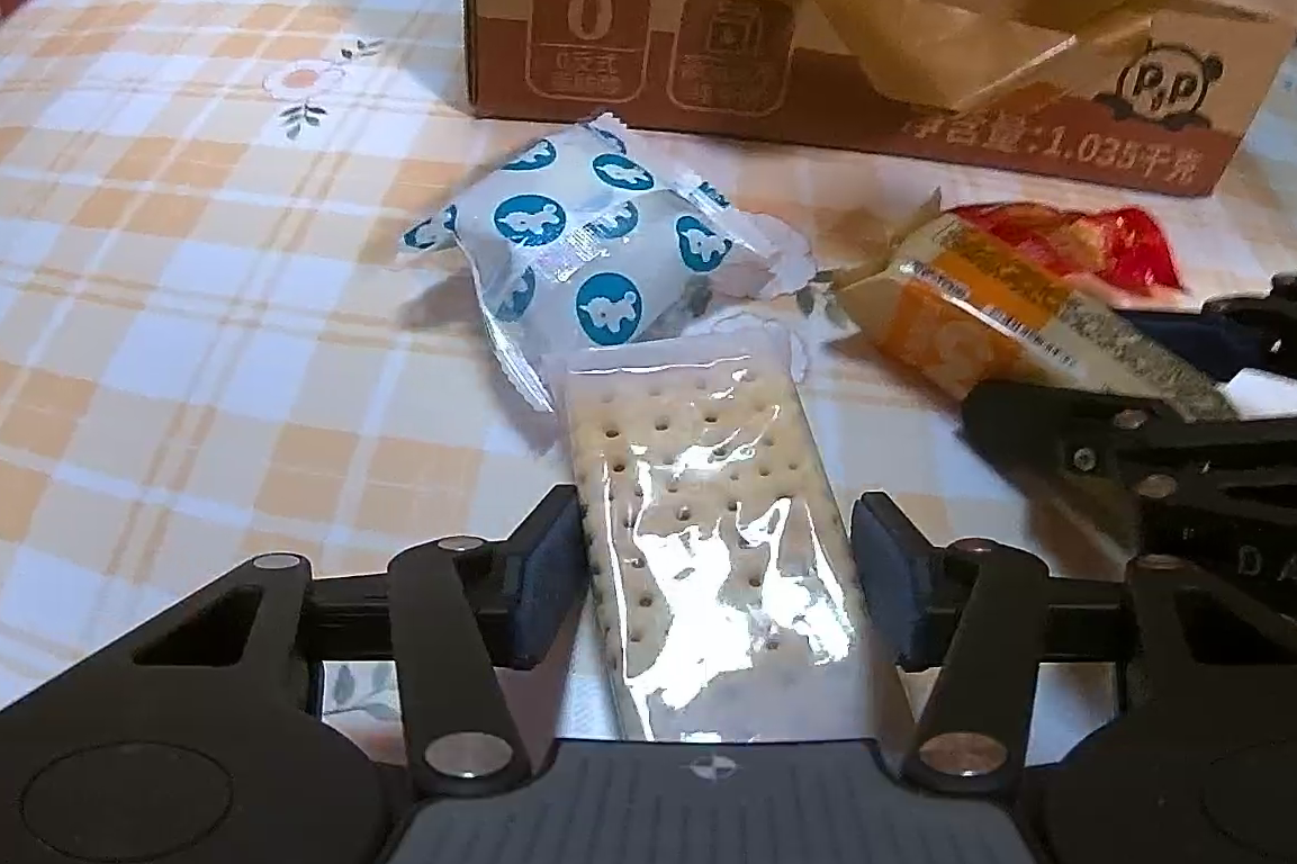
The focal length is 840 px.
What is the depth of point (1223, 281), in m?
0.269
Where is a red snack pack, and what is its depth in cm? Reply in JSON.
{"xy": [1118, 249], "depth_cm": 24.6}
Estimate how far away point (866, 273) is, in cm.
21.5
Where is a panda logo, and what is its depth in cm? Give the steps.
Position in the image: (524, 218)
Edges: (494, 219), (565, 219)
Apparent size = 565 - 494 = 71 px
Physical size ≈ 1.6 cm
Distance = focal length * physical size / apparent size = 840 * 1.6 / 71 = 18.9 cm
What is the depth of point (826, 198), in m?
0.263
